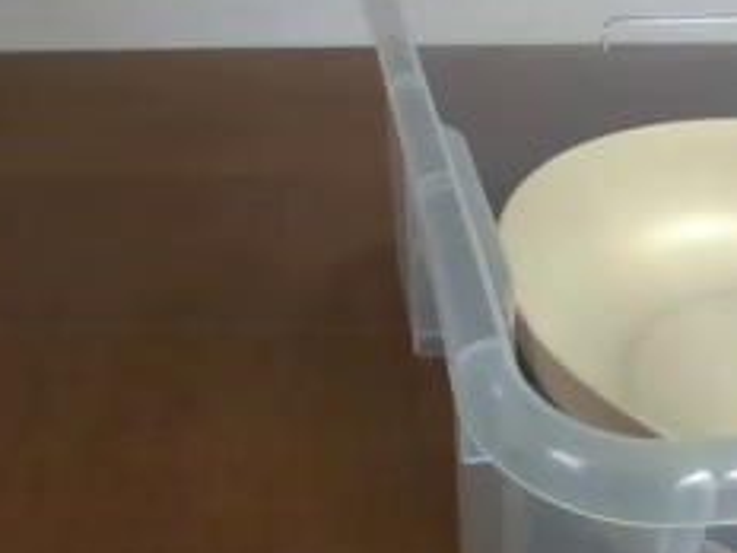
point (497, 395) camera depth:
16 centimetres
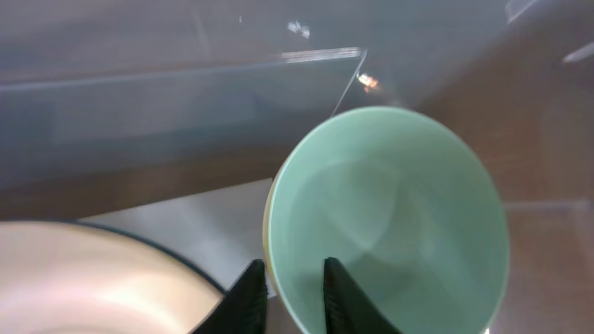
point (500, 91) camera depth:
27 centimetres
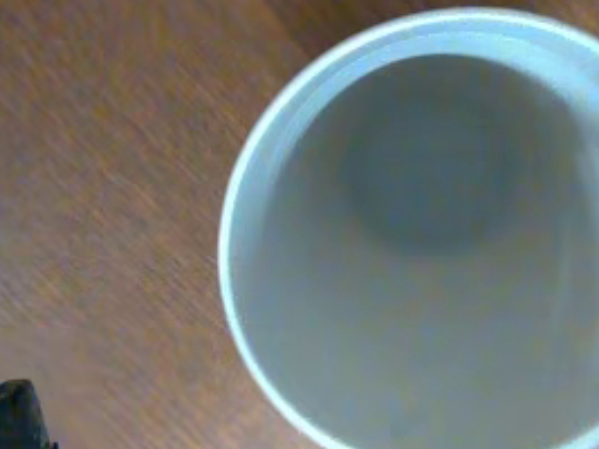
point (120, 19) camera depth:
20 centimetres
